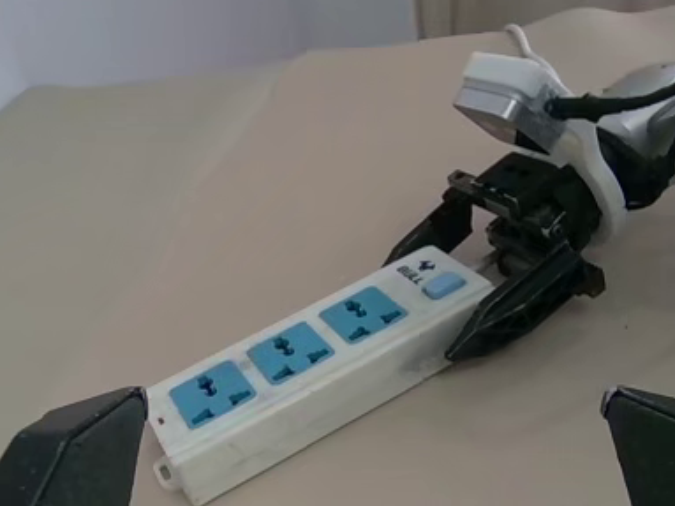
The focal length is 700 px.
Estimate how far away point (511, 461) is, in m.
0.294
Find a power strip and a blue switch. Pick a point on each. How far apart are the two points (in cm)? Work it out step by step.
Power strip: pixel (249, 406), depth ≈ 30.8 cm
Blue switch: pixel (445, 282), depth ≈ 33.7 cm
Gap across the image ≈ 10.8 cm
Depth gap = 33.7 − 30.8 = 2.9 cm
Distance = √(gap across the image² + depth gap²) = √(10.8² + 2.9²) = 11.2 cm
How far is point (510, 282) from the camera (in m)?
0.326
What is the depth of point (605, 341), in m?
0.336
